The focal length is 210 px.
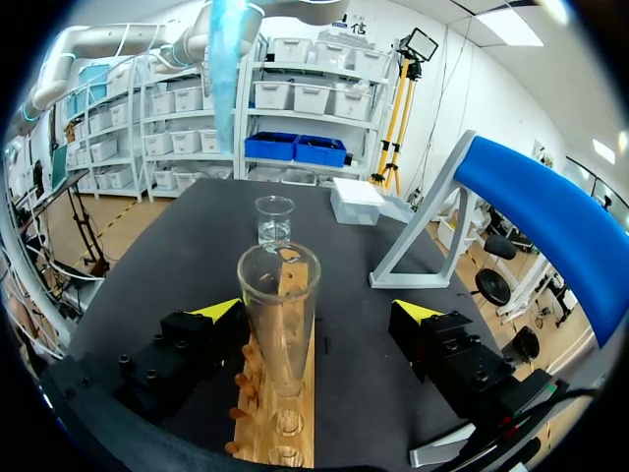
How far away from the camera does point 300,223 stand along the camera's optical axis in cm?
45.6

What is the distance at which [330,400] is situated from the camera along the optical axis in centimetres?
16.9

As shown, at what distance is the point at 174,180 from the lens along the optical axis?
1.81m

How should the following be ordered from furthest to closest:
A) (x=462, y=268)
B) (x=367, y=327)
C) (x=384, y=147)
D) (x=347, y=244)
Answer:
(x=462, y=268)
(x=384, y=147)
(x=347, y=244)
(x=367, y=327)

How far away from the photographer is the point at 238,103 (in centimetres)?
138.8

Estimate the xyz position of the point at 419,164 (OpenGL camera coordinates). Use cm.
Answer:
(122.8, 79.7, -224.0)

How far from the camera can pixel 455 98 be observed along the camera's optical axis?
1.75m

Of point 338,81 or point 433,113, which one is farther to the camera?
point 433,113

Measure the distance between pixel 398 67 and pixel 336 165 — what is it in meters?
1.13

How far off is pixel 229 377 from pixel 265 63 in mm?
1826

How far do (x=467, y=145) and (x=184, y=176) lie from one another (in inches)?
84.92

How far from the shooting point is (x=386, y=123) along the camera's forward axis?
5.183ft

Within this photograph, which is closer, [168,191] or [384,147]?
[384,147]

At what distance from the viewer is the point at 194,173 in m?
1.68

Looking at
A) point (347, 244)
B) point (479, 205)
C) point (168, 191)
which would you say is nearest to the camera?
point (347, 244)

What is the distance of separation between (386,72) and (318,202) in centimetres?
162.4

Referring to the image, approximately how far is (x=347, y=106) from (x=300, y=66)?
50.6cm

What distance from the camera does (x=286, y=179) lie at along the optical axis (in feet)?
6.74

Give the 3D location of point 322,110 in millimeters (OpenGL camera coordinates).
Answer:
(32, 923, -1420)

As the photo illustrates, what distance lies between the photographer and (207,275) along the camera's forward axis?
291mm

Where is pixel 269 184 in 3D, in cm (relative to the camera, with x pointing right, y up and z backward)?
(-14.9, 13.9, -61.2)

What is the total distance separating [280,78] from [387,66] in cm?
101.0

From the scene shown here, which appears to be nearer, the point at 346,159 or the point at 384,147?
the point at 384,147
